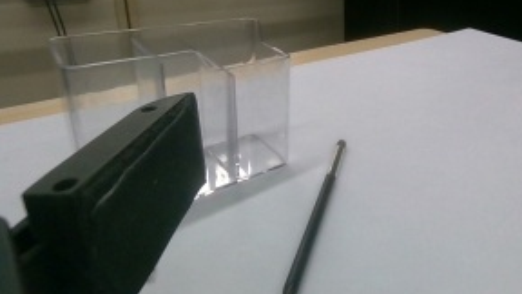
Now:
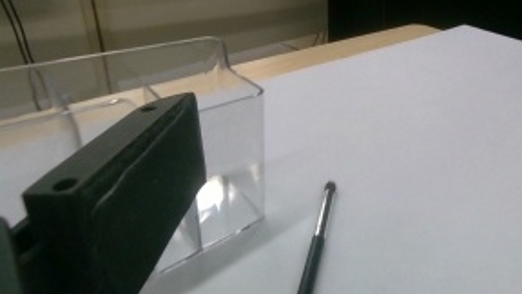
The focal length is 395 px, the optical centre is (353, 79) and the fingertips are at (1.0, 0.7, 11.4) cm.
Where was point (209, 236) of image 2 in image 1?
[242, 173]
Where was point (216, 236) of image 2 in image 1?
[248, 173]
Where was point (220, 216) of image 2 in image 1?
[251, 160]
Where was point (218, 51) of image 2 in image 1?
[252, 29]
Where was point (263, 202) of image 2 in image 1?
[287, 153]
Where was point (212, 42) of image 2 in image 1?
[248, 22]
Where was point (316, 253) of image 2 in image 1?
[328, 186]
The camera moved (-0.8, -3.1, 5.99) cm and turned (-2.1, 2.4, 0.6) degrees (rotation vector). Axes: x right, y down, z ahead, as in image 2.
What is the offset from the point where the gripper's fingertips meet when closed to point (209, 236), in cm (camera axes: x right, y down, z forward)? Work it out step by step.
In image 1: (242, 173)
Lens distortion: small
Without the rotation = (242, 173) rotated by (2.1, -2.4, -0.6) degrees = (226, 160)
Parallax in y = 160 - 236 = -76 px
Pixels from centre = 160 - 79 = 81 px
Depth = (focal length · move down - pixels from centre · move ahead) / parallax = (395 · (-3.1) - 81 · 5.99) / (-76) = (-1224.5 - 485.19) / (-76) = -1709.69 / (-76) = 22.5 cm
Right of the camera ≈ -8.3 cm
Down from the camera ≈ 9.0 cm
From the fingertips = (right, down, depth) - fingertips = (-8.3, 9.0, 22.5) - (1.0, 0.7, 11.4) = (-9.3, 8.3, 11.1) cm
Between the fingers? no
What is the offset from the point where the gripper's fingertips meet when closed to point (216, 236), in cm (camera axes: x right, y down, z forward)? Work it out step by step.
In image 1: (248, 173)
Lens distortion: small
Without the rotation = (248, 173) rotated by (2.1, -2.4, -0.6) degrees = (232, 160)
Parallax in y = 160 - 236 = -76 px
Pixels from centre = 160 - 79 = 81 px
Depth = (focal length · move down - pixels from centre · move ahead) / parallax = (395 · (-3.1) - 81 · 5.99) / (-76) = (-1224.5 - 485.19) / (-76) = -1709.69 / (-76) = 22.5 cm
Right of the camera ≈ -7.9 cm
Down from the camera ≈ 9.0 cm
From the fingertips = (right, down, depth) - fingertips = (-7.9, 9.0, 22.5) - (1.0, 0.7, 11.4) = (-8.9, 8.3, 11.1) cm
Between the fingers? no
